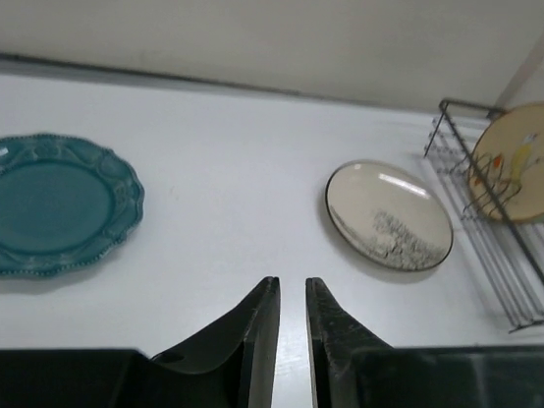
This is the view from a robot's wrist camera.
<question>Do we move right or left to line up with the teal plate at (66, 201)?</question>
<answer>Confirmed: left.</answer>
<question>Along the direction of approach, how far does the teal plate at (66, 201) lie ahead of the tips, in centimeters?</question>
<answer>The teal plate at (66, 201) is 23.6 cm ahead.</answer>
